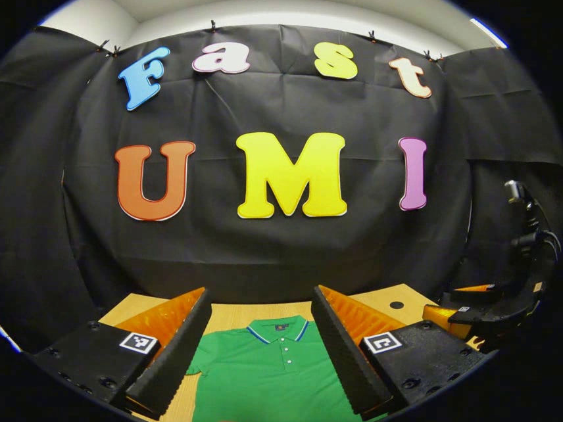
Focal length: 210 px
[request] Tell which is farther away: the surface at (281, 350) or the surface at (346, 142).
[reply] The surface at (346, 142).
[request] Quick one: depth of the surface at (127, 102)?
[reply] 551 millimeters.
[request] What distance is there between the surface at (308, 103) and the surface at (224, 86)?
[reply] 297 millimeters.
